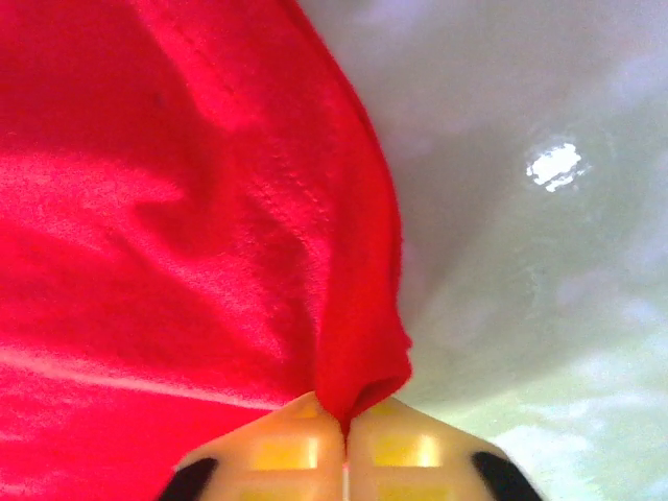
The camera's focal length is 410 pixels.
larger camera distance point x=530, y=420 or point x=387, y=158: Point x=530, y=420.
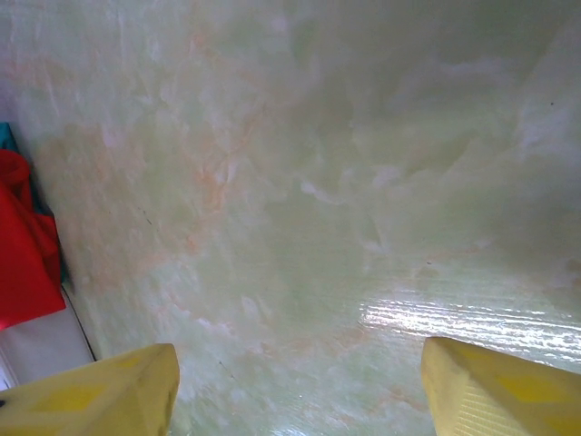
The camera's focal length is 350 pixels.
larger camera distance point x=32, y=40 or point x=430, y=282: Point x=32, y=40.
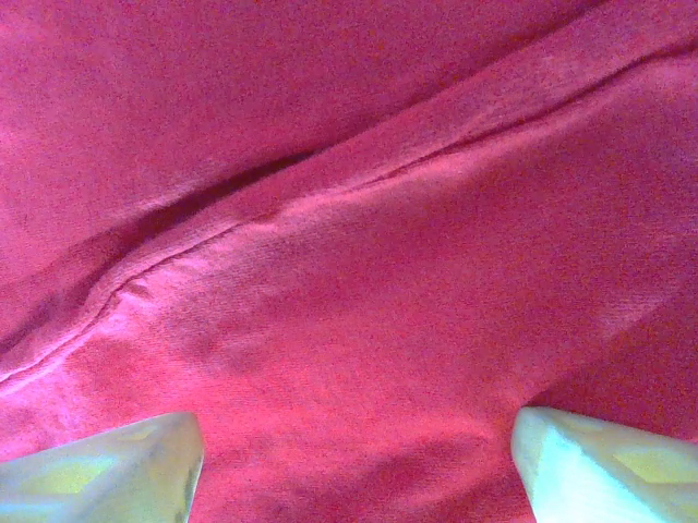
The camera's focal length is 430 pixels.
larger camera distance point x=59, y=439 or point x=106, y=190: Point x=59, y=439.
